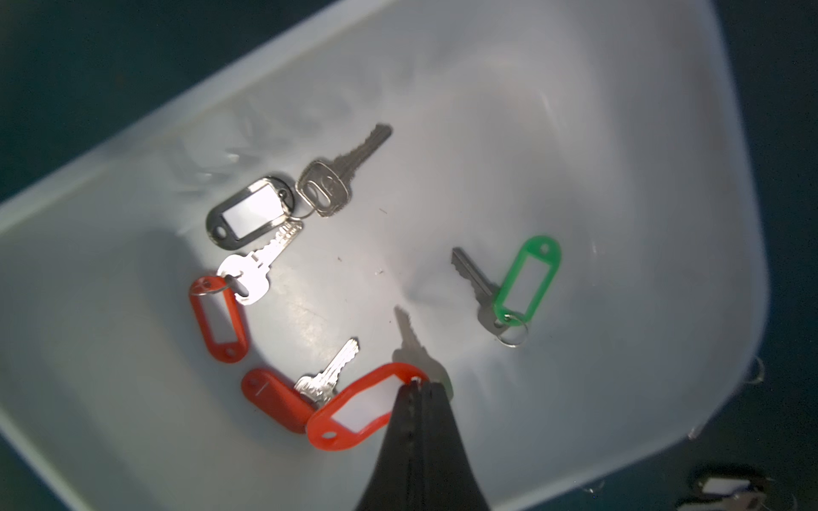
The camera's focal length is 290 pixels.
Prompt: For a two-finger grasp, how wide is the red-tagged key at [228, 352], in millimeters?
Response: 20 mm.

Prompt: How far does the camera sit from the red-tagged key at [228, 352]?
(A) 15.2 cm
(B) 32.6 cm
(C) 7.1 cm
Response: (A) 15.2 cm

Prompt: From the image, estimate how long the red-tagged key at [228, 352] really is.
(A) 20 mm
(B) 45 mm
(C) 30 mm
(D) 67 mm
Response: (B) 45 mm

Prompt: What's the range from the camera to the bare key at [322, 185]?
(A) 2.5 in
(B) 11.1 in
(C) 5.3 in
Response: (C) 5.3 in

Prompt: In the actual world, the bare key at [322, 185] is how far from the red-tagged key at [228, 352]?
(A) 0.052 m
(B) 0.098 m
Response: (B) 0.098 m

